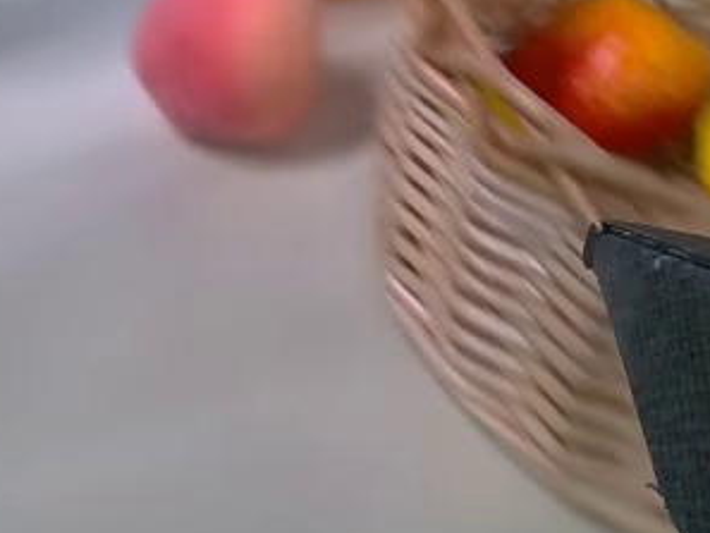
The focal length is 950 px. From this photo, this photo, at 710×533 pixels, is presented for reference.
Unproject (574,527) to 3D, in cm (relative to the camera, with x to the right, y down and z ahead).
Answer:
(5.1, 6.2, 23.9)

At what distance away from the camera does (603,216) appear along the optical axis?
0.614ft

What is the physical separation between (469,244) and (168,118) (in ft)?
0.41

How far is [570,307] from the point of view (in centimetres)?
19.8

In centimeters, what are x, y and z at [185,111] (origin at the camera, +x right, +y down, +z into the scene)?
(-5.3, -4.9, 29.0)

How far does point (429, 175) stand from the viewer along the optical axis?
22.7 cm

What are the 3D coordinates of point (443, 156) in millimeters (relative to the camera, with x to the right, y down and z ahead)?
(19, -25, 217)

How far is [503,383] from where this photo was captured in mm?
229

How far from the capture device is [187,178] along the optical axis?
31.2 centimetres

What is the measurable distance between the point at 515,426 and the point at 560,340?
0.04 metres

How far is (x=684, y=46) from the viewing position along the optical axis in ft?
0.97

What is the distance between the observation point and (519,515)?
0.24m

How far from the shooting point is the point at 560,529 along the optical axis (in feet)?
0.78

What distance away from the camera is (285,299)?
27.9cm
